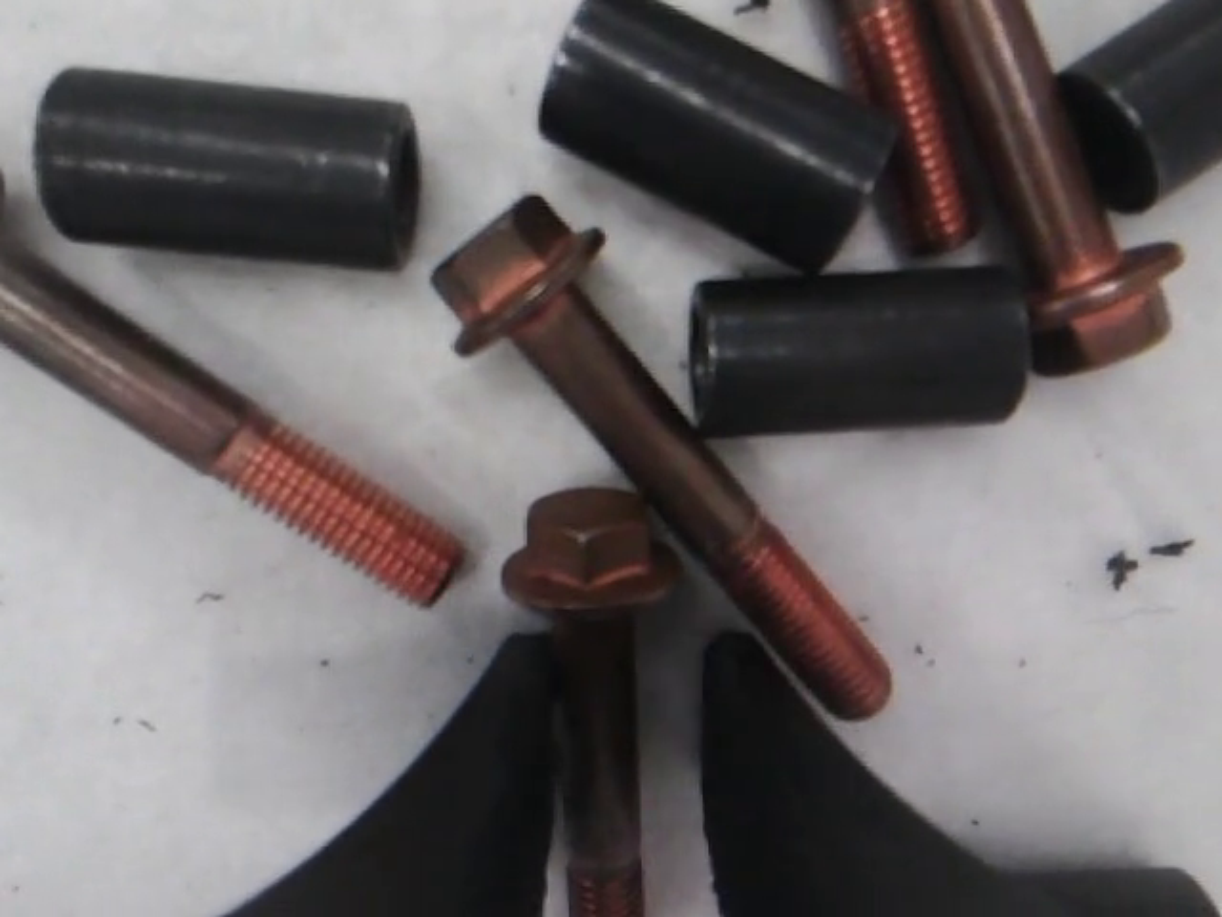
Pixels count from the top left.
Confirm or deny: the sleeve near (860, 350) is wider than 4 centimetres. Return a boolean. False
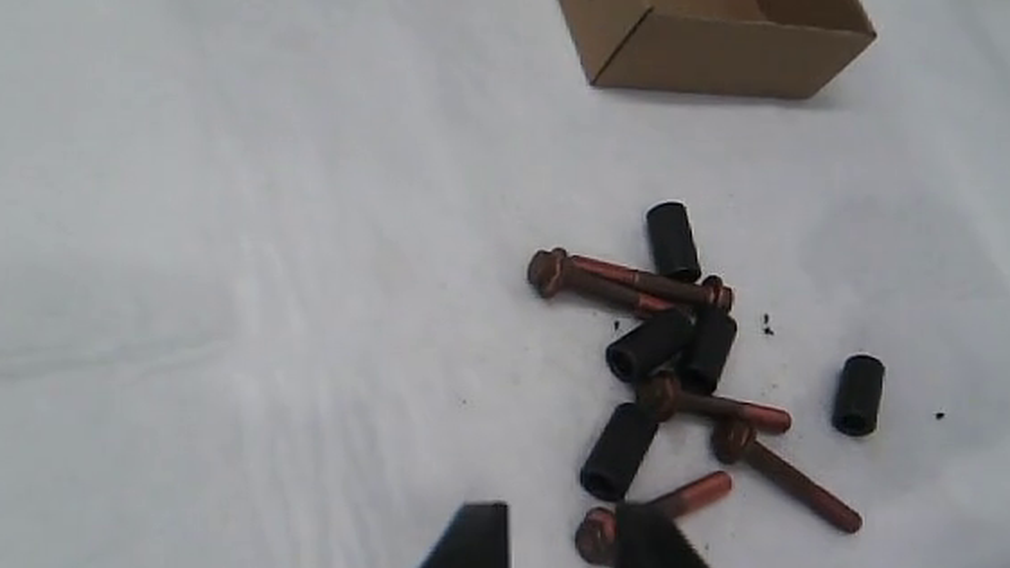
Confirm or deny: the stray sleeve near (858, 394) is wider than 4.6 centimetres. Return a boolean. False
